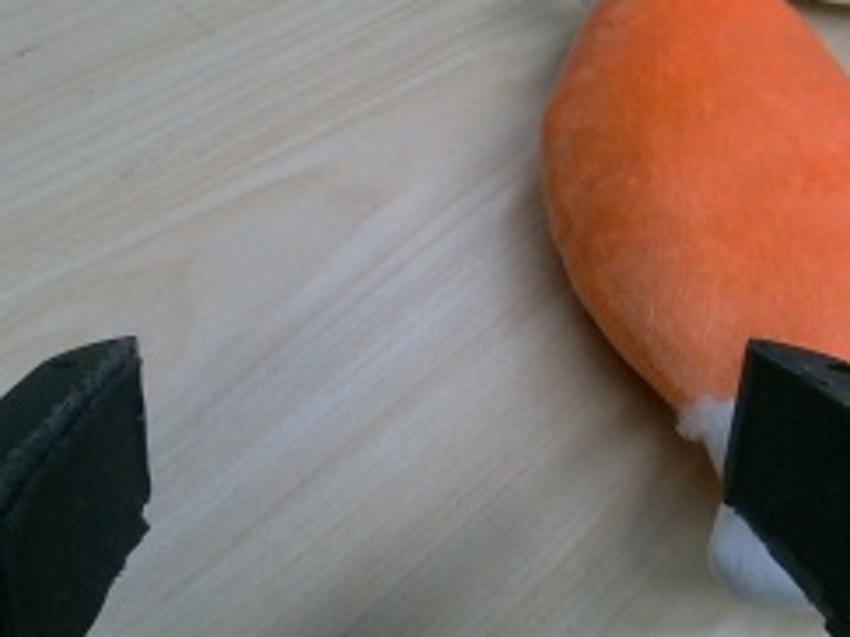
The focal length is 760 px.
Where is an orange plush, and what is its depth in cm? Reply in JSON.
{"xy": [725, 176], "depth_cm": 14.8}
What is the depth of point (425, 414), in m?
0.169
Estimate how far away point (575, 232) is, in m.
0.166
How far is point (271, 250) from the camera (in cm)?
18.9
